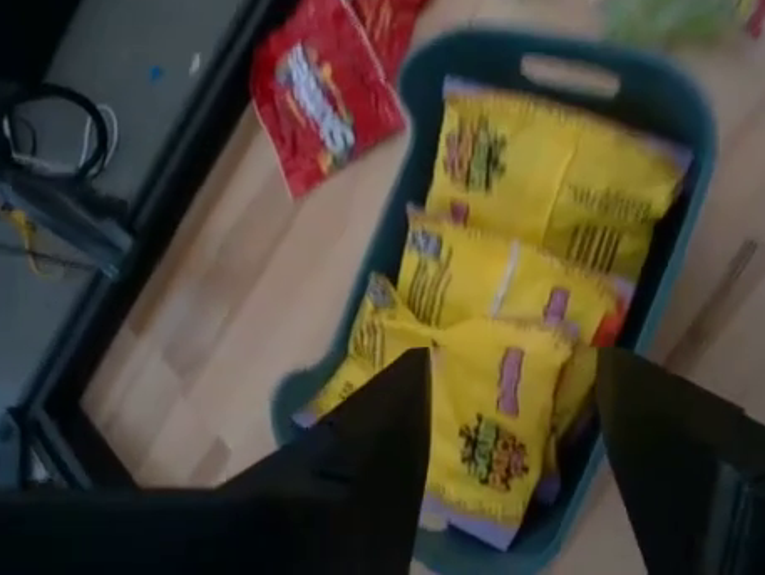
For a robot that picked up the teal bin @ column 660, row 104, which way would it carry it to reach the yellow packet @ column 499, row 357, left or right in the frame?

left

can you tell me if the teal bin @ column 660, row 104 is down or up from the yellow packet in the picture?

up

